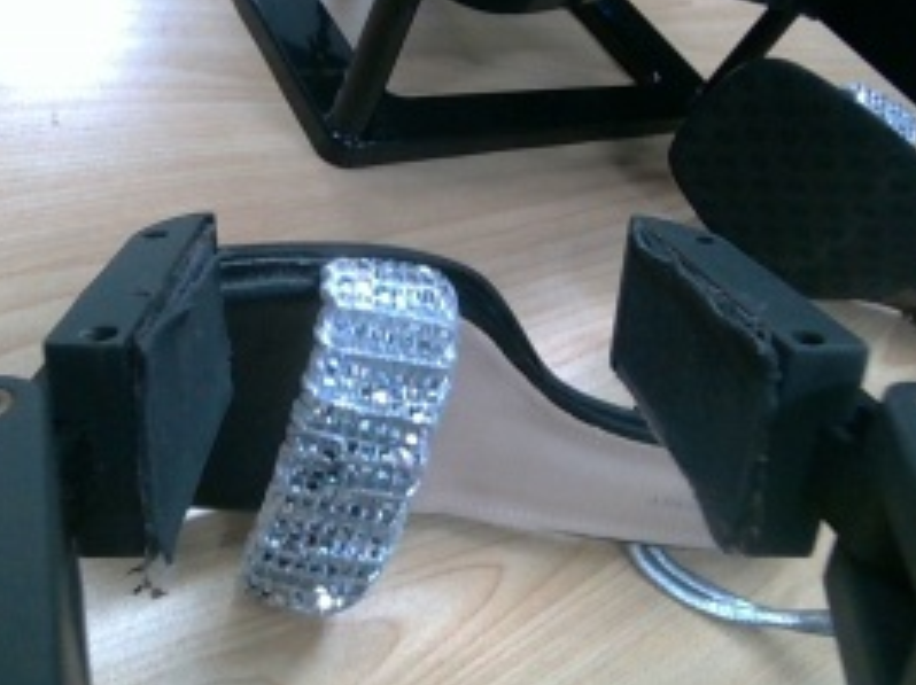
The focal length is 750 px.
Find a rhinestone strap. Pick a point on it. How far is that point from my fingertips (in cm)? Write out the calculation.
Where the fingertips would meet: pixel (442, 295), depth ≈ 11.2 cm
Rhinestone strap: pixel (383, 359), depth ≈ 14.7 cm
Ahead = object depth - fingertip depth = 14.7 - 11.2 = 3.5 cm
Right of the fingertips ≈ -0.8 cm
Down from the fingertips ≈ 1.3 cm
Total distance = √(ahead² + right² + down²) = √(3.5² + (-0.8)² + 1.3²) = 3.8 cm
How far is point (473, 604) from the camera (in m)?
0.22
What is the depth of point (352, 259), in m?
0.15
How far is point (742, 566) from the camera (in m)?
0.26
